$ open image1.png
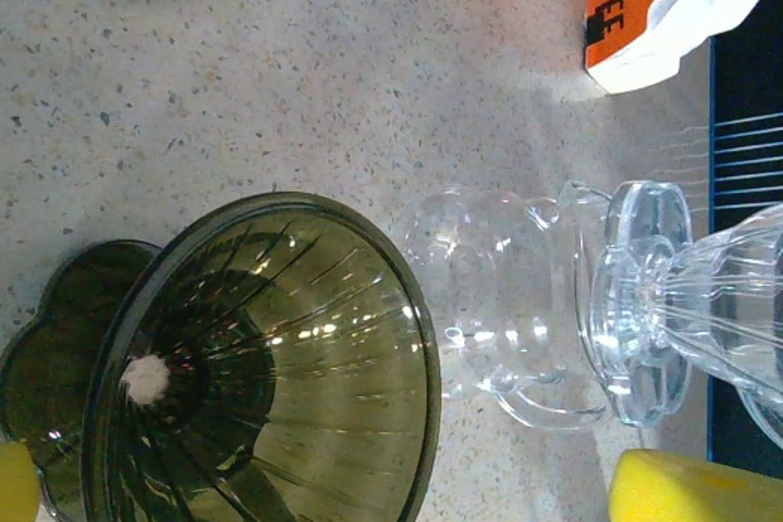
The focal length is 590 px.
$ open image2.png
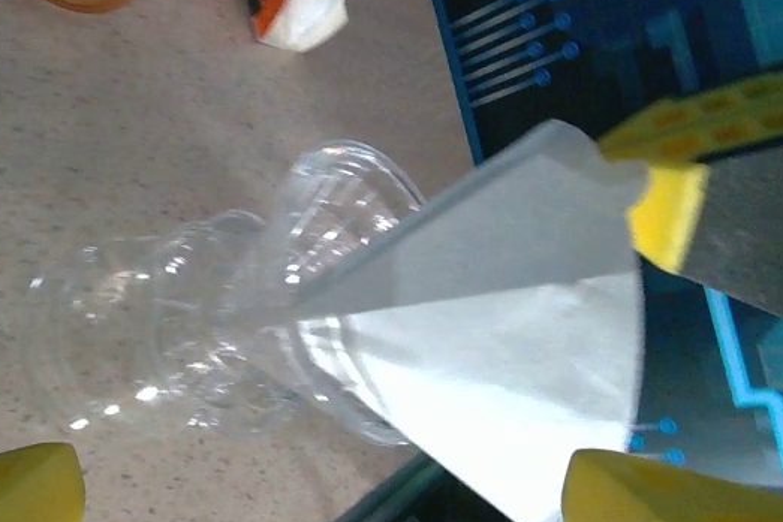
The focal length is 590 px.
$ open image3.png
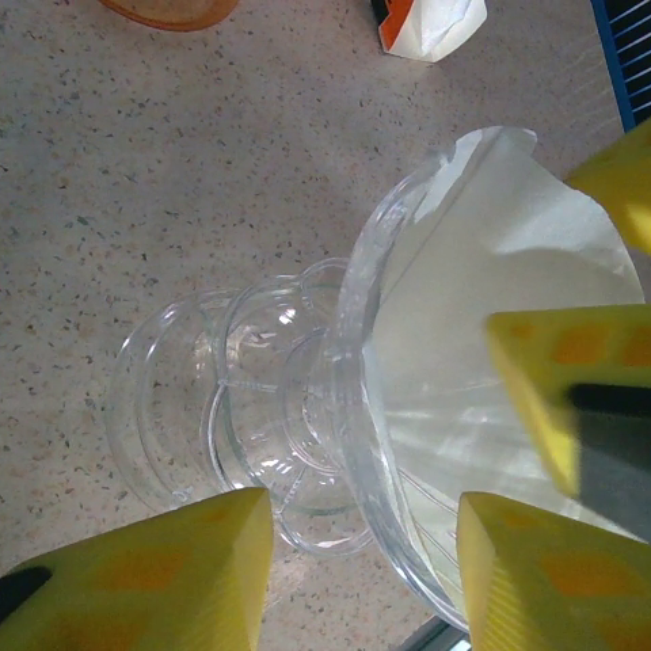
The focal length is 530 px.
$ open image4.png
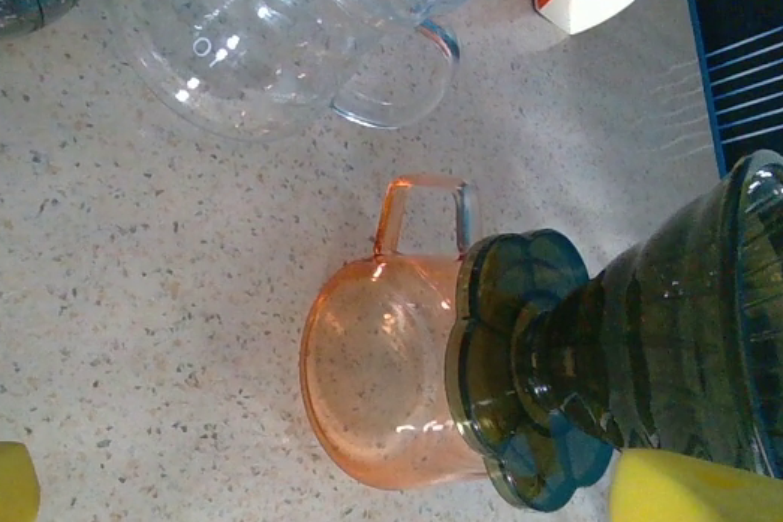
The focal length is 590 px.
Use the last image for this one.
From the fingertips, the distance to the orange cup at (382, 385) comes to 7.3 inches.
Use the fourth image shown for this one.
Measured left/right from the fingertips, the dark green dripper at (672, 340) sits 3.1 inches right.
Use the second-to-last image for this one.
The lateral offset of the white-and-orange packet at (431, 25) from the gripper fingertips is 1.7 inches right.
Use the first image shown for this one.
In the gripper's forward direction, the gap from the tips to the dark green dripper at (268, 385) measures 3.3 inches.
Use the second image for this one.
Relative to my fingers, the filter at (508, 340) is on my right.
